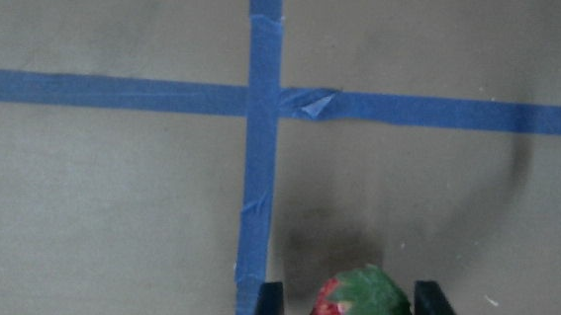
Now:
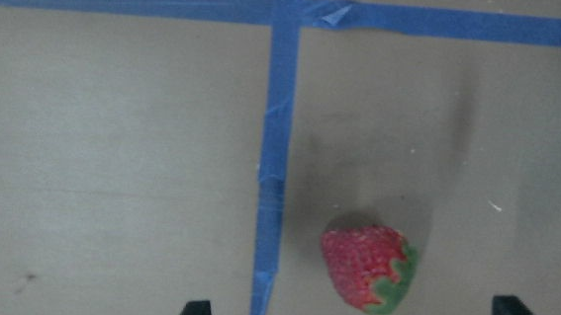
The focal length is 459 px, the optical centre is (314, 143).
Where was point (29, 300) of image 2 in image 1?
out of view
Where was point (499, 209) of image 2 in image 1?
[495, 304]
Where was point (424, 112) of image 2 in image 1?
[414, 204]
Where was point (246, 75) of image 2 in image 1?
[220, 170]
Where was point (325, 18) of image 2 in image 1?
[304, 108]
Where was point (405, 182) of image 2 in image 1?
[394, 278]
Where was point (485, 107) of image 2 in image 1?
[478, 198]
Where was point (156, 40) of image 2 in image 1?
[120, 135]
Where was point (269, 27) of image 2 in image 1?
[244, 118]
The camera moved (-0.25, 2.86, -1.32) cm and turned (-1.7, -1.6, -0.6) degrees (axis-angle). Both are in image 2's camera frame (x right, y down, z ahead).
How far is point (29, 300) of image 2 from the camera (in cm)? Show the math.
In image 1: out of view, so can't triangulate
Depth ≈ 18.4 cm
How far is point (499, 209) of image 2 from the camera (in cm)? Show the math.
In image 1: (495, 304)
Lens distortion: small
Corrected for the turn = (495, 304) rotated by (1.7, 1.6, 0.6) degrees = (506, 293)
Disparity in y = 293 - 209 = 84 px
Pixels from centre = 293 - 143 = 150 px
Depth = (focal length · move down - pixels from centre · move ahead) / disparity = (459 · 2.86 - 150 · (-1.32)) / 84 = (1312.74 - (-198)) / 84 = 1510.74 / 84 = 18.0 cm
